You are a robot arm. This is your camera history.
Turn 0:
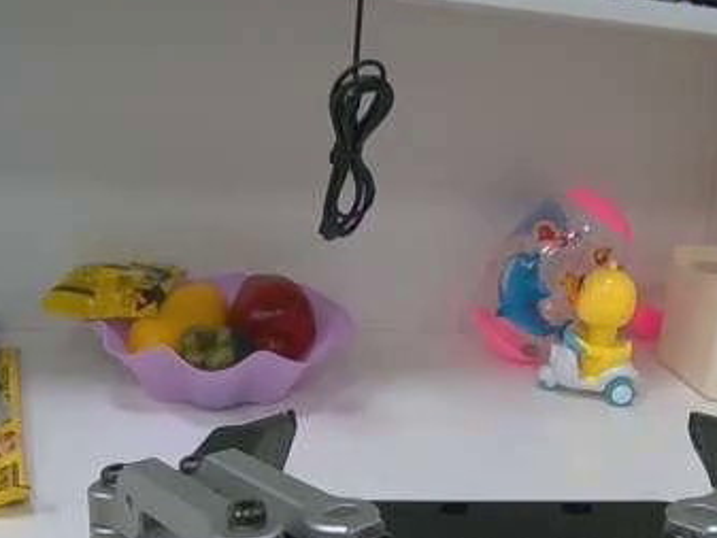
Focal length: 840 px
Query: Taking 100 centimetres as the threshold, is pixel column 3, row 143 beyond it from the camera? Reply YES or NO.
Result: NO
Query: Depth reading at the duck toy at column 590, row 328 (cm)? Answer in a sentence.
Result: The estimated depth of the duck toy at column 590, row 328 from the camera is 71.8 centimetres.
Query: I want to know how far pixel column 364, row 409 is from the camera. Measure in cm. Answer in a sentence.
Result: The distance from the camera to pixel column 364, row 409 is 68.5 centimetres.
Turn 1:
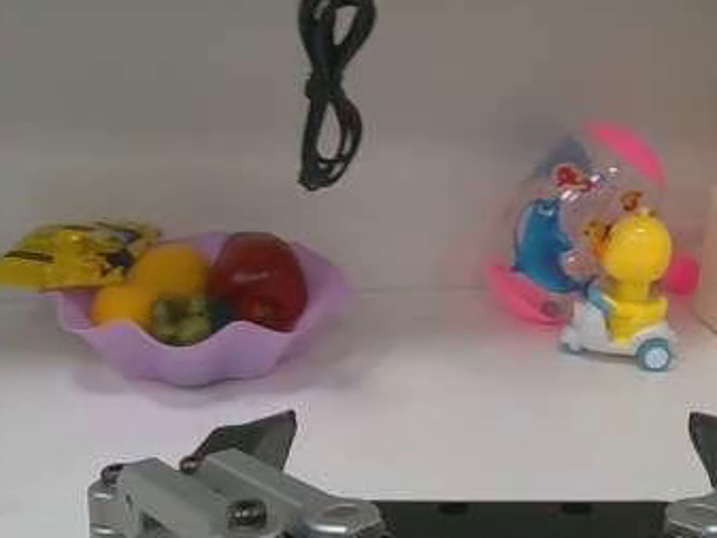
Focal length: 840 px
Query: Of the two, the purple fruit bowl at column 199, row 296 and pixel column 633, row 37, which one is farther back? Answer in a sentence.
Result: Between the purple fruit bowl at column 199, row 296 and pixel column 633, row 37, the greater distance from the camera belongs to pixel column 633, row 37.
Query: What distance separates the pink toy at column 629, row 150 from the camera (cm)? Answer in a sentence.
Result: The pink toy at column 629, row 150 appears at a camera distance of 65.9 centimetres.
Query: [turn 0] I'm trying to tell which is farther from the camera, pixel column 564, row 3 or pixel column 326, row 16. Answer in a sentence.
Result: Out of pixel column 564, row 3 and pixel column 326, row 16, the one further from the camera is pixel column 326, row 16.
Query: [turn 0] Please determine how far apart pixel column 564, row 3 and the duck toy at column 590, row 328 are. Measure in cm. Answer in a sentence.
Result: The direct distance between pixel column 564, row 3 and the duck toy at column 590, row 328 works out to 29.0 centimetres.
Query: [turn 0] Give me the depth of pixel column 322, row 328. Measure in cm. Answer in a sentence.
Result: The estimated depth of pixel column 322, row 328 from the camera is 74.3 centimetres.
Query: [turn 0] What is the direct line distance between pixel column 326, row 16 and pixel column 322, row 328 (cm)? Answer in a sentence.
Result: The distance from pixel column 326, row 16 to pixel column 322, row 328 is 28.5 centimetres.
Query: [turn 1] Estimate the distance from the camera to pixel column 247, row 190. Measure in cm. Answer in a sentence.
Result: From the look of it, pixel column 247, row 190 is 72.6 centimetres from the camera.
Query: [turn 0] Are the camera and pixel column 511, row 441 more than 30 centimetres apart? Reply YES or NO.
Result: YES
